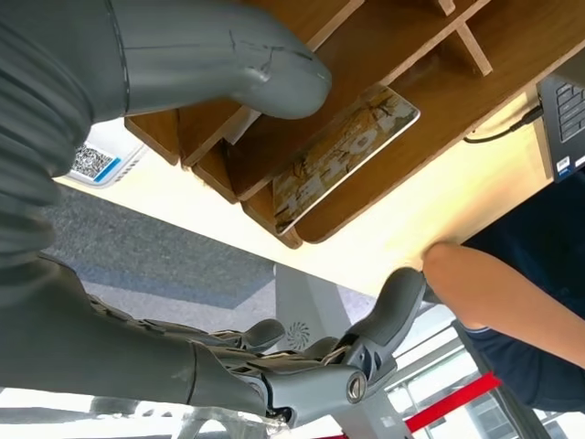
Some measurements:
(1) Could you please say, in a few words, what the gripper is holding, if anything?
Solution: Nothing appears to be held
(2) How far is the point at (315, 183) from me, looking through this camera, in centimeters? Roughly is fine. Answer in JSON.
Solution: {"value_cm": 12}
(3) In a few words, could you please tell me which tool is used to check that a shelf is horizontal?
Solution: A spirit level
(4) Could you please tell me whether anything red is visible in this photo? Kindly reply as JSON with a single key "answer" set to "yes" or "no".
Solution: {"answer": "yes"}
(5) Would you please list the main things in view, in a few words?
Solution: Robot hand, wooden organizer, patterned card, part of a laptop, person's arm
